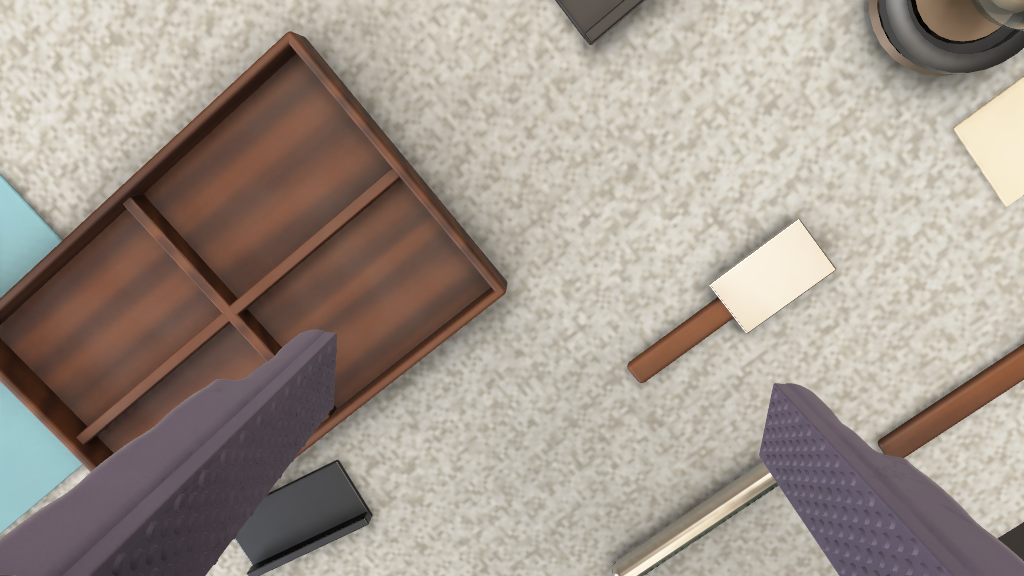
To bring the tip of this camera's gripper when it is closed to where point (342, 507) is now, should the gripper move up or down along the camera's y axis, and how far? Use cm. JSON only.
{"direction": "down", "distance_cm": 9.3}

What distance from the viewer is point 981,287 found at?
354mm

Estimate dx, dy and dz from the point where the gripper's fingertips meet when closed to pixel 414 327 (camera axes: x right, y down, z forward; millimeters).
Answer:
(-63, -11, 158)

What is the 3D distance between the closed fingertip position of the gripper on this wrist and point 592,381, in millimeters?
171

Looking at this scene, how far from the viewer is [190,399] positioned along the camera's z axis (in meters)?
0.147

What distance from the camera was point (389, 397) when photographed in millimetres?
378

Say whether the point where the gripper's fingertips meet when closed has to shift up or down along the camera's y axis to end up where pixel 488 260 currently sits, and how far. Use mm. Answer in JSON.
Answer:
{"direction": "up", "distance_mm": 46}

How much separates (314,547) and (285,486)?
0.038 m

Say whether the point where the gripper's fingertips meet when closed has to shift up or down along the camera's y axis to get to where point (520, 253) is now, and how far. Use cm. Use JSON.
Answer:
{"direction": "up", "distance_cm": 5.0}

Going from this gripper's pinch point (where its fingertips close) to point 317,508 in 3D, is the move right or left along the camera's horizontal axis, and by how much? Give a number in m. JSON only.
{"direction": "left", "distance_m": 0.122}

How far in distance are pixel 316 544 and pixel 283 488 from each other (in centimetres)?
3.7

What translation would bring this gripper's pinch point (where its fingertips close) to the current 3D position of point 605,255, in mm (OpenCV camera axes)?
(37, -49, 152)

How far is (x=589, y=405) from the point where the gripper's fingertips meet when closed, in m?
0.176

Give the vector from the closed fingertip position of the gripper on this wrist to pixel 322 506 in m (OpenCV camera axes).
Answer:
(-0.119, 0.093, 0.186)

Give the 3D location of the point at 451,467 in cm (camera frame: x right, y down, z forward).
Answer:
(-3.4, 10.1, 38.6)

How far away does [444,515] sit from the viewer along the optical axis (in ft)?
1.290

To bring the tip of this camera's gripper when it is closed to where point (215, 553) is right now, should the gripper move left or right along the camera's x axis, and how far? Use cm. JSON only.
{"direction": "left", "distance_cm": 6.8}

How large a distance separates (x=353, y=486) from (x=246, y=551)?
0.077 meters

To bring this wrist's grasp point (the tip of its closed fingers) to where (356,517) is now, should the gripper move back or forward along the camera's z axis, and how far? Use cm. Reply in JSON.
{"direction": "forward", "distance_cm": 18.4}

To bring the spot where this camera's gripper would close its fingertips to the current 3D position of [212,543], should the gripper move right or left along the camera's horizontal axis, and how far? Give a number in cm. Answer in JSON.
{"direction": "left", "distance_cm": 6.8}
